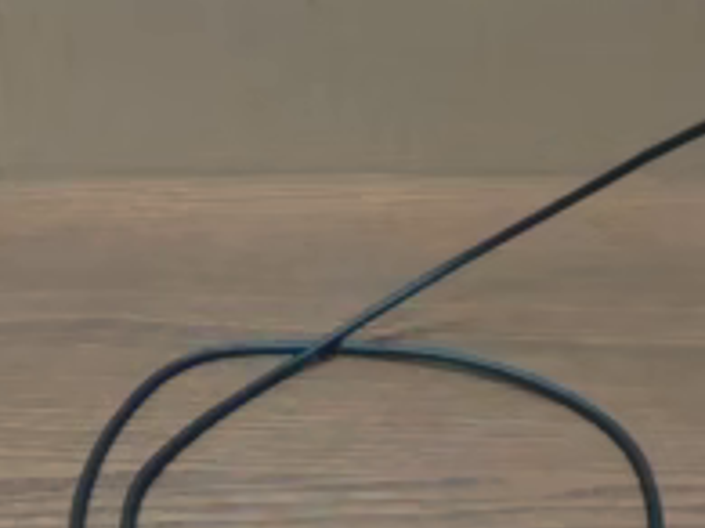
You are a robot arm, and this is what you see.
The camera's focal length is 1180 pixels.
**Which object lies further away from the lens, the spot at 352,251 or the spot at 403,396?**
spot at 352,251

**Camera distance of the spot at 554,233? (in millimetres) Digits only.**
577

**What's the depth to the spot at 688,247? (in millimetres) Digits only.**
568

**how far past the spot at 616,414 is the spot at 460,236, depth-wise
(in millimetres) Digits only.**
122

**How far are the spot at 659,323 and the spot at 616,414 from each other? (in millimetres) Digits only.**
69

